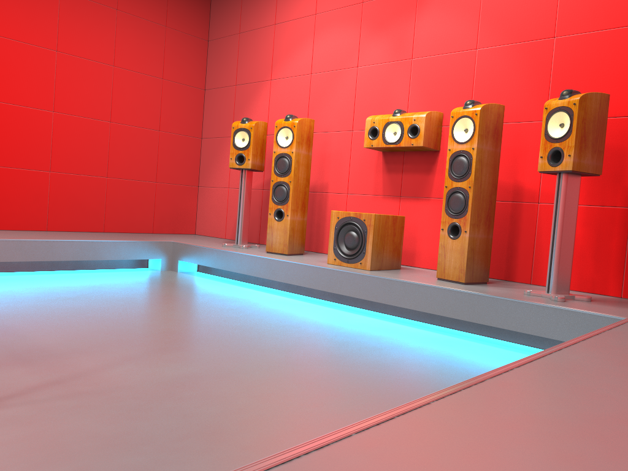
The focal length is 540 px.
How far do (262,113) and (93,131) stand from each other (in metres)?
1.50

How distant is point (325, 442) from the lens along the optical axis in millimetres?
833

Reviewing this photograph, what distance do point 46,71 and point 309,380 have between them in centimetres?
383

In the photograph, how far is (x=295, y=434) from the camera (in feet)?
4.80

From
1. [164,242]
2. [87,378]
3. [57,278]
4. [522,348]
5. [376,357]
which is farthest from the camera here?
[164,242]

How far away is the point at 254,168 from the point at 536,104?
2145 mm

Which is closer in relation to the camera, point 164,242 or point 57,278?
point 57,278

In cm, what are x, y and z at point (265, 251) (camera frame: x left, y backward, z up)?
(38, -425, -13)

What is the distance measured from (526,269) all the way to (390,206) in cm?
110

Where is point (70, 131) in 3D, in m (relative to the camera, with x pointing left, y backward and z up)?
(2.09, -4.65, 0.89)

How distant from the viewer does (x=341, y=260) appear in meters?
3.56

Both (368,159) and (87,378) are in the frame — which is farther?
(368,159)

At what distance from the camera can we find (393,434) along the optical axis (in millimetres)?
888

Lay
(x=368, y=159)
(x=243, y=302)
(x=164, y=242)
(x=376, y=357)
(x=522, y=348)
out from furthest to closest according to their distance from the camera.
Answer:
(x=164, y=242) > (x=368, y=159) > (x=243, y=302) > (x=522, y=348) > (x=376, y=357)

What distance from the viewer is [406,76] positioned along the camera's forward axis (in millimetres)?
3978

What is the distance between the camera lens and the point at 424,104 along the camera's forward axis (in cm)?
387

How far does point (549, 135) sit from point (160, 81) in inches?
149

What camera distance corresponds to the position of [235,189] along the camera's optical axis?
17.3 ft

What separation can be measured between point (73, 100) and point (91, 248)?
1.44 m

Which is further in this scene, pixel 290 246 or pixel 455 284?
pixel 290 246

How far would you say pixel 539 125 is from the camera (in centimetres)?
332

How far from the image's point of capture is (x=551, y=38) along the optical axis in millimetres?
3293

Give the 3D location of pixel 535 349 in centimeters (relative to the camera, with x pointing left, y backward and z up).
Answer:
(-110, -270, -57)
